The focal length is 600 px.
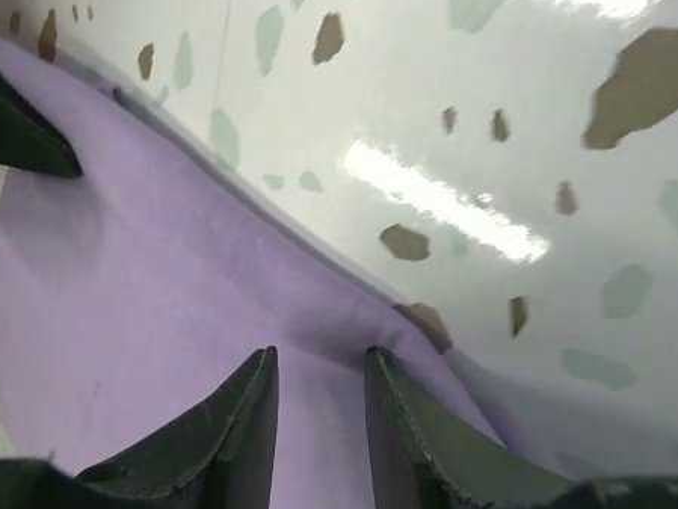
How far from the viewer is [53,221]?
0.260m

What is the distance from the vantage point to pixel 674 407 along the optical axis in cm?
10.8

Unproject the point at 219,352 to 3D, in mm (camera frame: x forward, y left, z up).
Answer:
(205, 42, -34)

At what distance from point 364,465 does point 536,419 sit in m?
0.061

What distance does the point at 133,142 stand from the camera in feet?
0.674

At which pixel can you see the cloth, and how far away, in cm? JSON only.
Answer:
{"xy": [135, 299], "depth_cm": 23.4}

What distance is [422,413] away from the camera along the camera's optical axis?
9.9cm

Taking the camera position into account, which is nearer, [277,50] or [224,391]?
[224,391]

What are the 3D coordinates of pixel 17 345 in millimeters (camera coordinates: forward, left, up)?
(302, 168, -47)

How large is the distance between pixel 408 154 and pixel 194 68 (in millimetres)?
83

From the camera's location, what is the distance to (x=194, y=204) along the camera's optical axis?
0.195 m

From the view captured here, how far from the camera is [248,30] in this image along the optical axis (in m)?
0.163

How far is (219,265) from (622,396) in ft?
0.412

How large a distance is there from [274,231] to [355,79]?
0.167 feet

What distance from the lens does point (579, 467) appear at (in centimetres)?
12.2

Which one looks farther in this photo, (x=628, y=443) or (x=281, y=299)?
(x=281, y=299)

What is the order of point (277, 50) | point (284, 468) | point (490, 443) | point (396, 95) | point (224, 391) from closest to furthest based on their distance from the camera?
point (490, 443)
point (224, 391)
point (396, 95)
point (277, 50)
point (284, 468)

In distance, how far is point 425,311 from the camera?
0.464 feet
